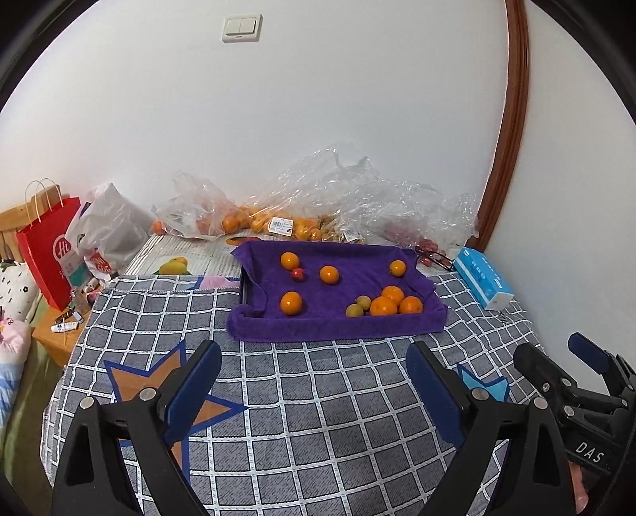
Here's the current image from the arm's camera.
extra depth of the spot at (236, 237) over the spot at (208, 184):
0.113 meters.
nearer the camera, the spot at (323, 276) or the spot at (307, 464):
The spot at (307, 464).
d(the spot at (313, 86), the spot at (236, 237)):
0.396 meters.
